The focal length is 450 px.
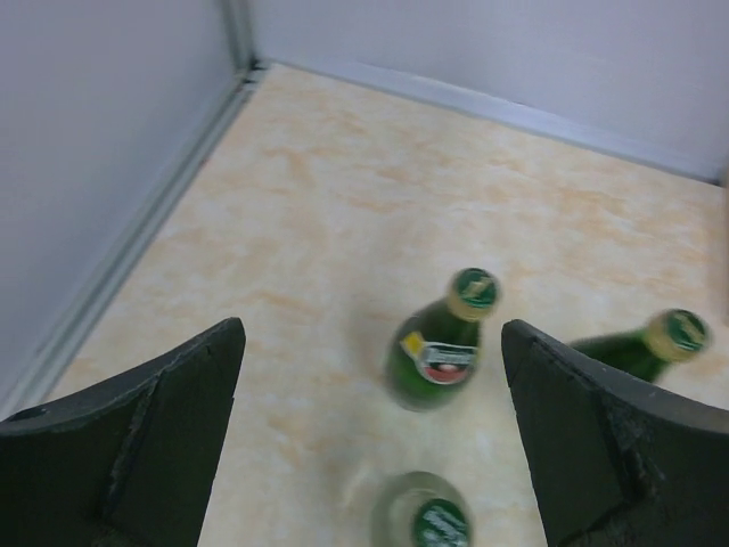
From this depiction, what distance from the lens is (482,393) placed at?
1.315ft

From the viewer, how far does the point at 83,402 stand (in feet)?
0.27

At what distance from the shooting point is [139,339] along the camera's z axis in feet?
1.33

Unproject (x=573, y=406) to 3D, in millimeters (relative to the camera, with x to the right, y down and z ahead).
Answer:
(44, 29, 95)

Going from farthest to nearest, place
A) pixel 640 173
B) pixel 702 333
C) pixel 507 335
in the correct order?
pixel 640 173
pixel 702 333
pixel 507 335

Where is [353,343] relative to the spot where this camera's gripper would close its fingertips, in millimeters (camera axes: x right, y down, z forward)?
(-16, 45, 267)

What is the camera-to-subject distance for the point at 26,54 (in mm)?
342

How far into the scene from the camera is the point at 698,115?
524 mm

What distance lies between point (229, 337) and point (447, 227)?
14.95 inches

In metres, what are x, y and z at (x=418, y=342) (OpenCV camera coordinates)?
(0.031, 0.044, 0.291)

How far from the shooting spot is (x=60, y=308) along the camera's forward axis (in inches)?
17.07

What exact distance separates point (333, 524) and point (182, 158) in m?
0.43

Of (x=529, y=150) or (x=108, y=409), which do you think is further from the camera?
(x=529, y=150)

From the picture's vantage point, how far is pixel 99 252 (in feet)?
1.53

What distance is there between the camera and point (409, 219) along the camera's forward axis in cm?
48.9

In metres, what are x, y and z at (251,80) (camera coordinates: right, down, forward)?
(-0.163, -0.265, 0.605)

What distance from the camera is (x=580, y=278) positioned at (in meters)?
0.47

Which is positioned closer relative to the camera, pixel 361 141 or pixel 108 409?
pixel 108 409

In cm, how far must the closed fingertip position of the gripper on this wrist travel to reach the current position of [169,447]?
7.1

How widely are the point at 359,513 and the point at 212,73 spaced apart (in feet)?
1.79

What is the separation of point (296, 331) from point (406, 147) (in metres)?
0.27

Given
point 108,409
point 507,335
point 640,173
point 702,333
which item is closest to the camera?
point 108,409

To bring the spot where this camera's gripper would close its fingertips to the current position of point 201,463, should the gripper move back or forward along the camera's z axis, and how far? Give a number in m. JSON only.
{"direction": "back", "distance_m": 0.035}

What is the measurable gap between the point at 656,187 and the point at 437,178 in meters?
0.27

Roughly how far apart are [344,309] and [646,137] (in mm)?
454

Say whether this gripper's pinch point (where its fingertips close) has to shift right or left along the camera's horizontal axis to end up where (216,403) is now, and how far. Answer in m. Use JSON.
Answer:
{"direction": "left", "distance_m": 0.044}

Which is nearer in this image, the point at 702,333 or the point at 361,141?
the point at 702,333
